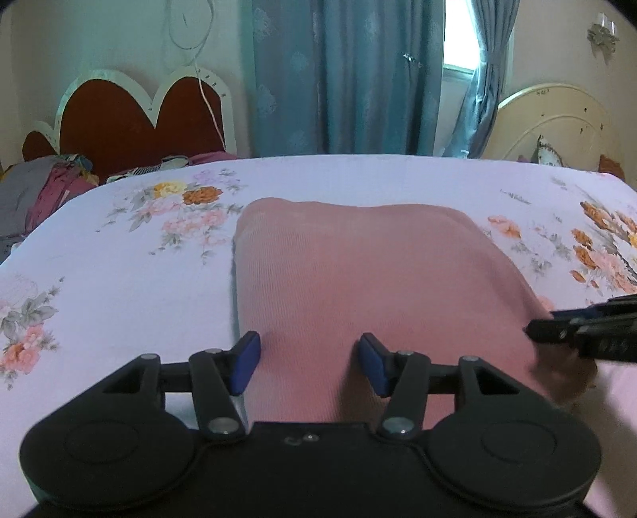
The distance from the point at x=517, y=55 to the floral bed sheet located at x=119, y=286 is 1965 millimetres.
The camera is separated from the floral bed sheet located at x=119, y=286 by 259 millimetres.
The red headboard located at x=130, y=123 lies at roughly 1135 millimetres from the camera.
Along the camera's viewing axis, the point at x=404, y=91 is 1111 millimetres out.
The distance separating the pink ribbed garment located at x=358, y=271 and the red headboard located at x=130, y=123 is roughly 1485 millimetres.
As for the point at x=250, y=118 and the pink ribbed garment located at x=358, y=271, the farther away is the point at x=250, y=118.
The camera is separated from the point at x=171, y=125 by 1179 millimetres.
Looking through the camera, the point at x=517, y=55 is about 1016 millimetres away.
